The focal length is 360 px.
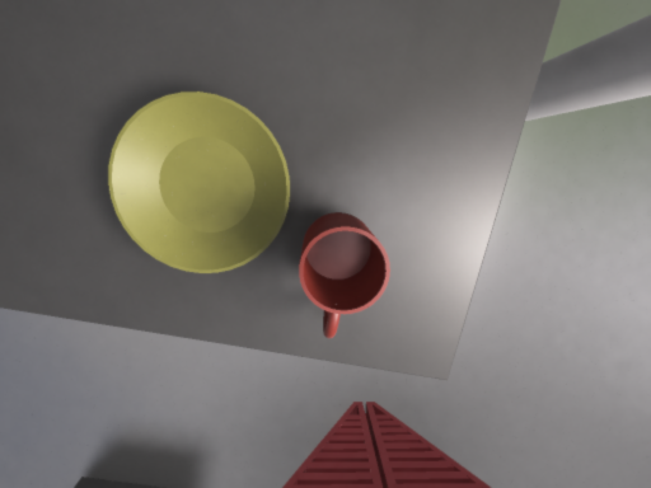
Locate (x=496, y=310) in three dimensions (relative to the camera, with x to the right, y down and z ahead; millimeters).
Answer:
(658, 257, 1376)

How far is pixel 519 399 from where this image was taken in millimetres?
1464

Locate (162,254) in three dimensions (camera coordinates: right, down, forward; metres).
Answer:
(-0.150, 0.010, 0.329)

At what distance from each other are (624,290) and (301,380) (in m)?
1.29

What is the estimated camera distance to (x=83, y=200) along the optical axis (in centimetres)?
33.9

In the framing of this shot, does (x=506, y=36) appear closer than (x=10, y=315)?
Yes

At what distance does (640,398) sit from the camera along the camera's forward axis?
1.48 m

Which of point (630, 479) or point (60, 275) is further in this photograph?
point (630, 479)

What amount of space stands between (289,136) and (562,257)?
137.0 cm

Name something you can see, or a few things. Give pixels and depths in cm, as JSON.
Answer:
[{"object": "plate", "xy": [198, 182], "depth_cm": 33.4}, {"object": "mug", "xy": [342, 267], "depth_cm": 35.6}]

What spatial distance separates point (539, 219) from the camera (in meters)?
1.30

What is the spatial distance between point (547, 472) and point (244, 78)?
1.97m

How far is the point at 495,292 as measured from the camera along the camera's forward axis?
1360 millimetres

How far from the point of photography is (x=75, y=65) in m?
0.31

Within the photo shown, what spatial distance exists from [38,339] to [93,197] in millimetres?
1387

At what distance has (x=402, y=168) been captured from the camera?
13.41 inches

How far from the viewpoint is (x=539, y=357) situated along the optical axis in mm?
1425

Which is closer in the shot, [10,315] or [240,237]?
[240,237]
